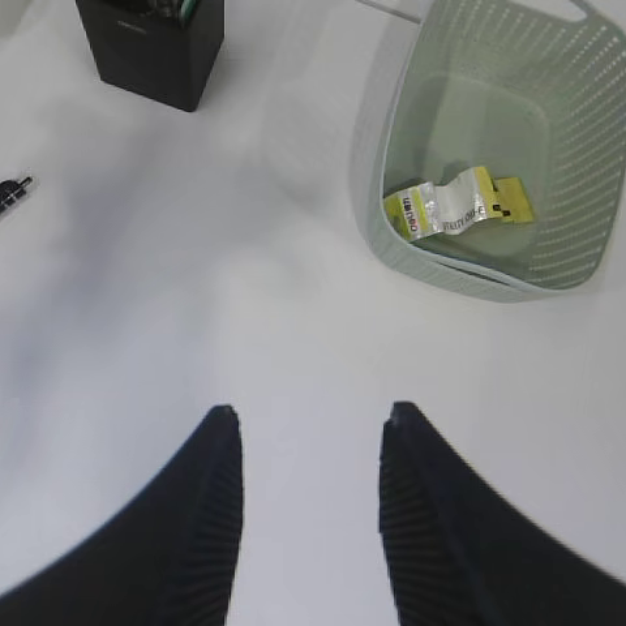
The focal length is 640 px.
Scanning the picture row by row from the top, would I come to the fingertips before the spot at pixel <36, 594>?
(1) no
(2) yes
(2) yes
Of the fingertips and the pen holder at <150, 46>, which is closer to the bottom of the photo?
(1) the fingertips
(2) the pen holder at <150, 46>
(1) the fingertips
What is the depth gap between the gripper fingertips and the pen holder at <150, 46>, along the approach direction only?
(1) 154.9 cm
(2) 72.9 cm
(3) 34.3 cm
(3) 34.3 cm
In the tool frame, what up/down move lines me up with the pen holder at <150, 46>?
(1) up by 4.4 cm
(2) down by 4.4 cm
(1) up by 4.4 cm
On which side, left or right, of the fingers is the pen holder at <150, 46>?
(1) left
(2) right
(1) left
